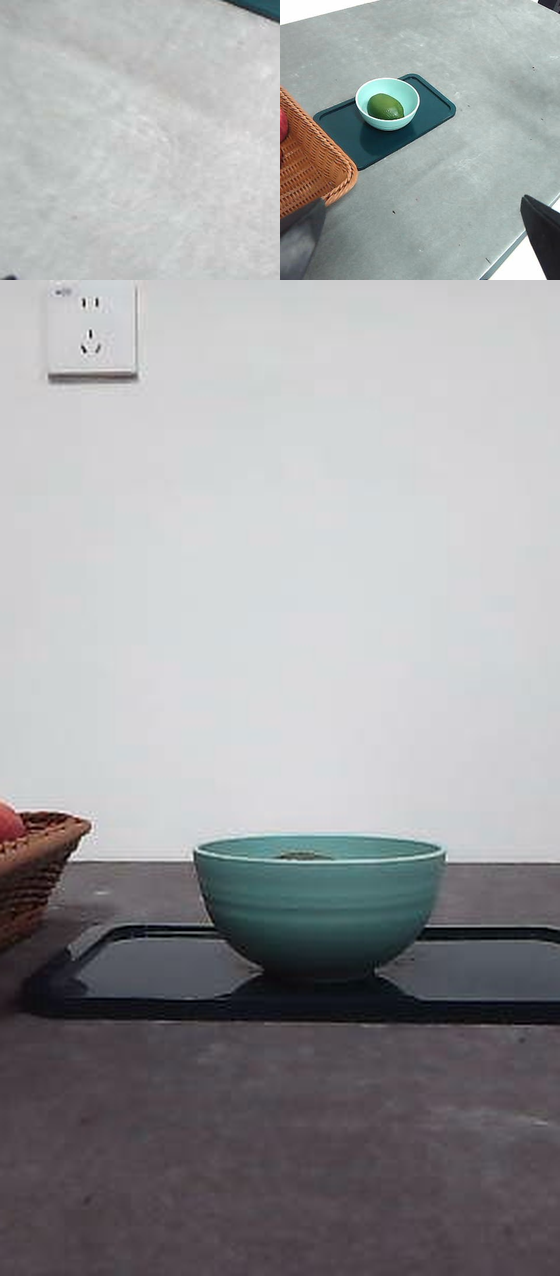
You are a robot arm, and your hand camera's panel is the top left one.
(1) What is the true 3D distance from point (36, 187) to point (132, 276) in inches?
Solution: 3.1 in
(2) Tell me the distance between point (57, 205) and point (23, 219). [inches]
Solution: 0.8 in
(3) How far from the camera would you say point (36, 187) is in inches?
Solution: 15.3 in
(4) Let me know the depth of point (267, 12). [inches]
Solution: 15.5 in
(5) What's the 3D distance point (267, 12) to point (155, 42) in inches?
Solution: 2.9 in
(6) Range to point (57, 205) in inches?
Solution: 15.1 in
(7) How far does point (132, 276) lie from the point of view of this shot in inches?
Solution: 14.1 in
